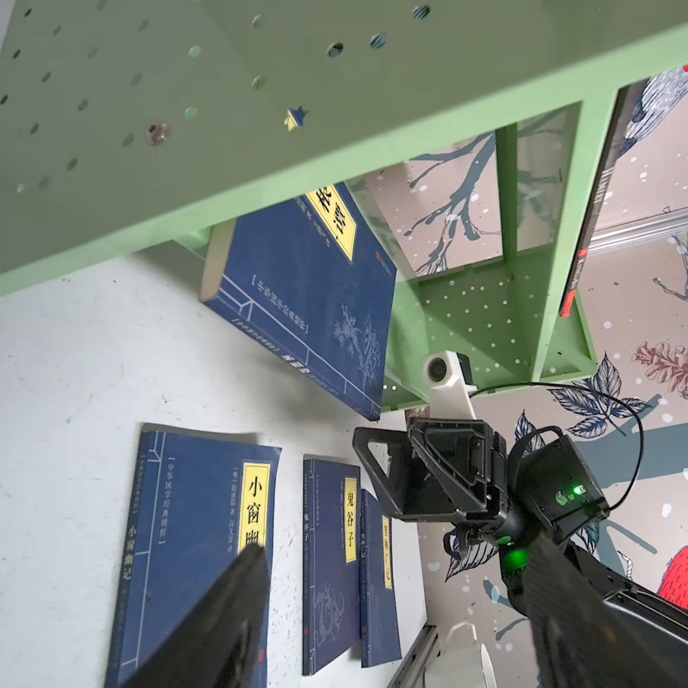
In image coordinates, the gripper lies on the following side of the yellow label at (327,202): right.
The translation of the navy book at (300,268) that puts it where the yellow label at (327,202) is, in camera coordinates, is 0.8 centimeters right, 4.7 centimeters up and 3.7 centimeters forward.
